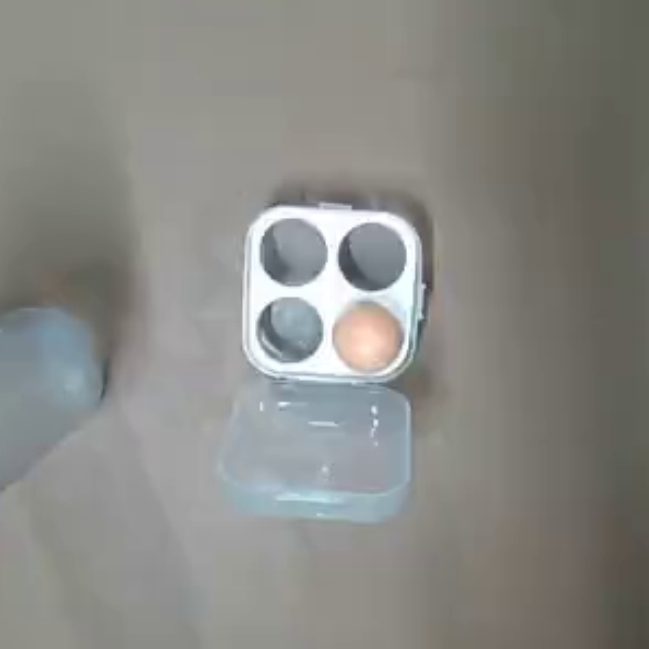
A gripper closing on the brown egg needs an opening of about 40 millimetres.
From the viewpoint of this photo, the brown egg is 496 millimetres away.
